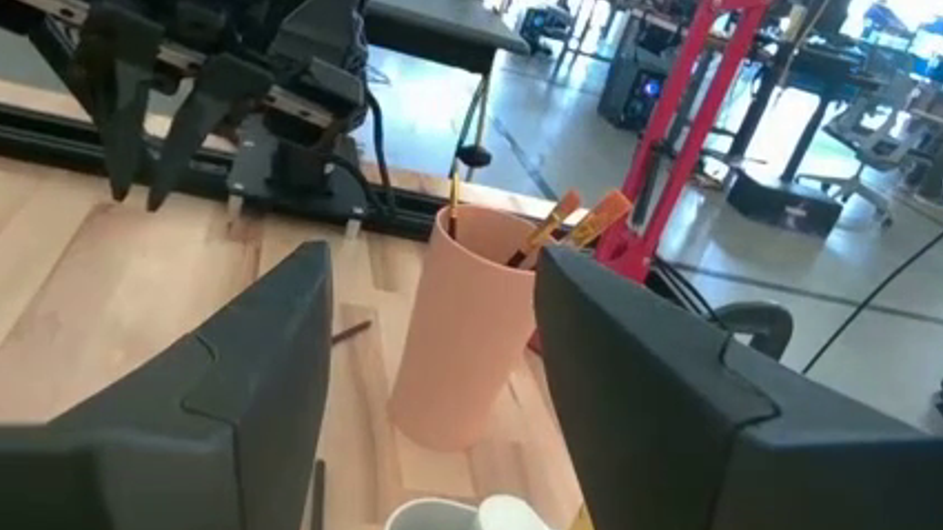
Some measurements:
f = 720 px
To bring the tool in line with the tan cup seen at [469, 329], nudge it right.
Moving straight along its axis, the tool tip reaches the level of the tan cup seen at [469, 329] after 24.0 centimetres.
